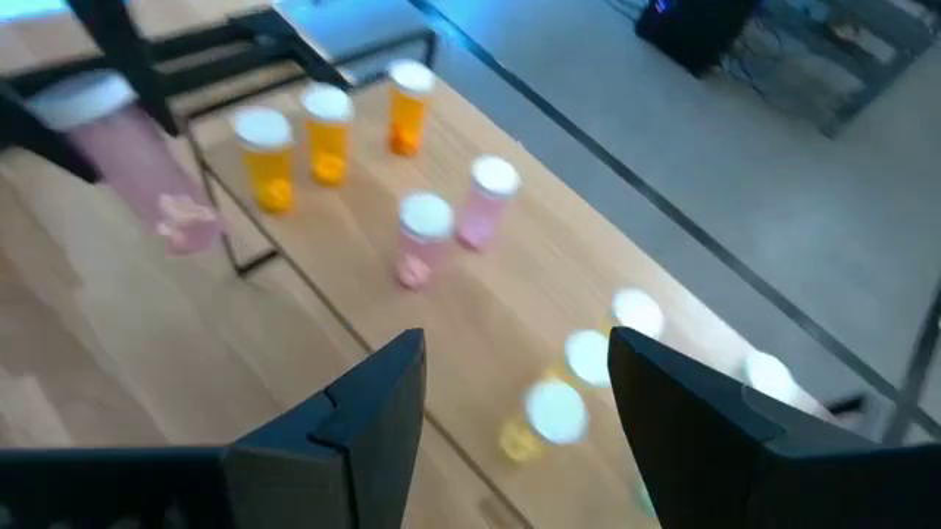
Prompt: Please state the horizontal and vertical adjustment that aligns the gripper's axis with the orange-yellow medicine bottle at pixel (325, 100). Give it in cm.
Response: Left: 9.9cm, then up: 4.9cm.

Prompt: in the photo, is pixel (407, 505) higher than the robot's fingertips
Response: No.

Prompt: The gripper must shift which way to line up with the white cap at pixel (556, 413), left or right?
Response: Right.

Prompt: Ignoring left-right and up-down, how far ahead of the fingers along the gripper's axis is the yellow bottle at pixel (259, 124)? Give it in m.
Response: ~0.167m.

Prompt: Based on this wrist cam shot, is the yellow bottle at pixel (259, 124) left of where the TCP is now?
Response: Yes.

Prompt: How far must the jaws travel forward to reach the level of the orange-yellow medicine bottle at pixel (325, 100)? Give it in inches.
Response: ~7.5in.

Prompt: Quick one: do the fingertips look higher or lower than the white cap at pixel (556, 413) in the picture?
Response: Higher.

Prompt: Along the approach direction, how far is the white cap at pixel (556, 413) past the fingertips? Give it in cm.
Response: ~7.2cm.

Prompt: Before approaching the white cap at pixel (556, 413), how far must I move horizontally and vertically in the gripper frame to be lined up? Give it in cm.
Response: Right: 2.2cm, then down: 7.5cm.

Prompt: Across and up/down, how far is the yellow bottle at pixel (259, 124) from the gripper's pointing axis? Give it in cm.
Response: Left: 12.8cm, then up: 3.8cm.

